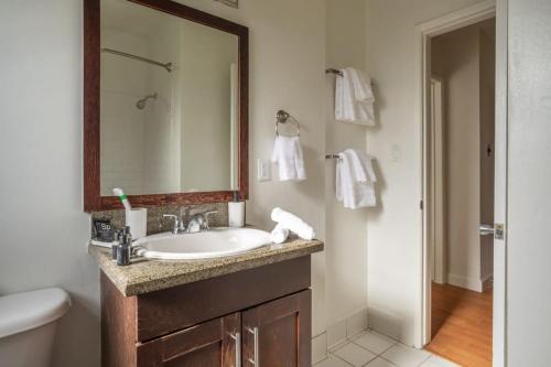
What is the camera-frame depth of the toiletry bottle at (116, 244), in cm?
93.0
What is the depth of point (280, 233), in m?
1.17
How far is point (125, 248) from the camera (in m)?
0.89
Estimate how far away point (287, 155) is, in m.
1.63
